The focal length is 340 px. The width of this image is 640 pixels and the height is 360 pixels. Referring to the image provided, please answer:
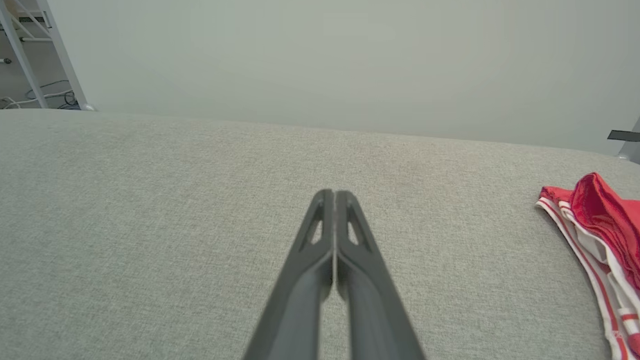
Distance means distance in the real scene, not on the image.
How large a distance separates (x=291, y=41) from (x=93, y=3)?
16.33 inches

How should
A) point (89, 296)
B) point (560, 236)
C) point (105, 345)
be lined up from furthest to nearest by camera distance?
point (560, 236)
point (89, 296)
point (105, 345)

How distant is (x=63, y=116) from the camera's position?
1.660 feet

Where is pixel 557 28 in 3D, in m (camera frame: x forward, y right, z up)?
(0.540, 0.392, 0.250)

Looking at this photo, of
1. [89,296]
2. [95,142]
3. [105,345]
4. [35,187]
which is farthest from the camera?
[95,142]

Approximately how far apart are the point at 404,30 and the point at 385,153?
0.30m

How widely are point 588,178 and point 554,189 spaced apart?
0.04 m

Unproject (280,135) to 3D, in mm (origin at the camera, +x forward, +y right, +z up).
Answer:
(455, -53, 60)

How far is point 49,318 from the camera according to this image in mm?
234

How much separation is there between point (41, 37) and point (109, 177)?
2.75m

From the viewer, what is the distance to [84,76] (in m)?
0.78

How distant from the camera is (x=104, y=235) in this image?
29.2 cm

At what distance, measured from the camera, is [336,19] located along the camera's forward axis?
0.60 meters

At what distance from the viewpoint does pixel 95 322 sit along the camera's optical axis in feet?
0.76

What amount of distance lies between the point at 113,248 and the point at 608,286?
384 mm

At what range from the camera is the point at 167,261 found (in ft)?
0.89

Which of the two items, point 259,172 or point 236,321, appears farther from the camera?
point 259,172

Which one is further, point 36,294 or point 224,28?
point 224,28

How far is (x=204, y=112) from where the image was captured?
77.1cm

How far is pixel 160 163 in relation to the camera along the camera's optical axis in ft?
1.25

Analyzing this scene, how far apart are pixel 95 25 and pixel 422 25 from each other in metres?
0.66

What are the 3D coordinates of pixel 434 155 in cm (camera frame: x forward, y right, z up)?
(41.5, 14.0, 3.0)

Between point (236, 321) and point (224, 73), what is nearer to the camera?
point (236, 321)
